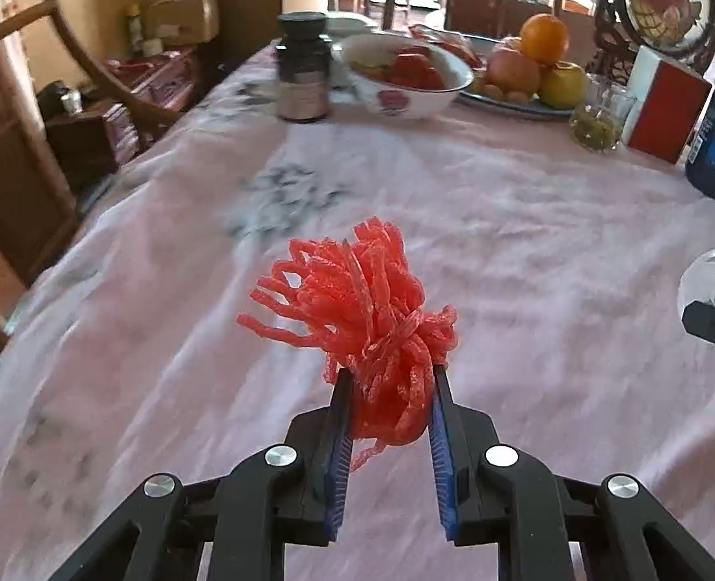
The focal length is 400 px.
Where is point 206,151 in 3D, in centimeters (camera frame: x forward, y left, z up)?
(32.3, 13.6, 12.2)

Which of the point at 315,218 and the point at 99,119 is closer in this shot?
the point at 315,218

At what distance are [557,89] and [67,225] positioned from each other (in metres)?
0.91

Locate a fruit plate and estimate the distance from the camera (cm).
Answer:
[529, 57], 42.9 cm

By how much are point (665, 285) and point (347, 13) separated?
1.593 ft

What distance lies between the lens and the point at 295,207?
11.75 inches

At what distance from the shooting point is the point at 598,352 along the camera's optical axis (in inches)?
8.82

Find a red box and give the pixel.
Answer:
(665, 114)

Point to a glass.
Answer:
(596, 119)

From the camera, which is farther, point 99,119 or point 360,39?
point 99,119

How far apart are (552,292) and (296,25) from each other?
13.22 inches

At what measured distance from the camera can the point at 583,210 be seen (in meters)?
0.32

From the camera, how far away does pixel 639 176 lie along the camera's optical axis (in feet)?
1.23

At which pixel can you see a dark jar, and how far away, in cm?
[303, 67], 35.4 cm

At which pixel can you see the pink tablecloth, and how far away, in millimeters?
[553, 265], 273 millimeters

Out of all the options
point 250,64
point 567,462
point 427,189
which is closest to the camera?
point 567,462

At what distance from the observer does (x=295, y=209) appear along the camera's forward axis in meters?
0.30

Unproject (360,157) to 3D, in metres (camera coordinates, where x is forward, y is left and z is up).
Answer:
(0.349, -0.002, 0.121)

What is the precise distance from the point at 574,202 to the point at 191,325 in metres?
0.34

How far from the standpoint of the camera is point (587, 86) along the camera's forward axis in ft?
1.21

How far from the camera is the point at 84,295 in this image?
8.12 inches

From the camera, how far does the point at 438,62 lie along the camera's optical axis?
0.41 metres
